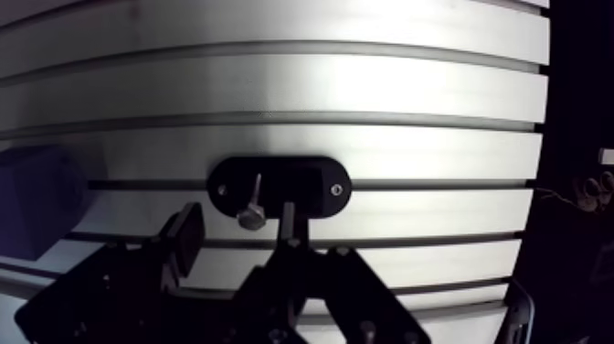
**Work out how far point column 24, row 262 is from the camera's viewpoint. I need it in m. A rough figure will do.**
0.29m

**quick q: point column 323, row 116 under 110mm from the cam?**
no

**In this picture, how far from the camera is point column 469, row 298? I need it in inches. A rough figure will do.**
12in

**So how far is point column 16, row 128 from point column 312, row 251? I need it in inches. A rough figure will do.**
12in

